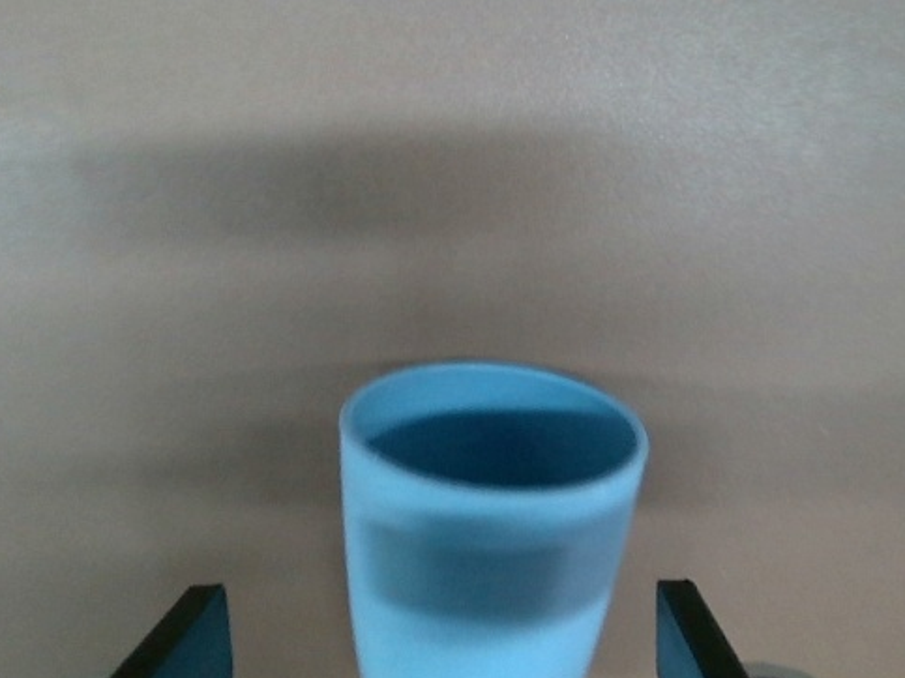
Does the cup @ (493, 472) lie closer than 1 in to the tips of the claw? No.
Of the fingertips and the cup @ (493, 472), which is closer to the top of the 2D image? The cup @ (493, 472).
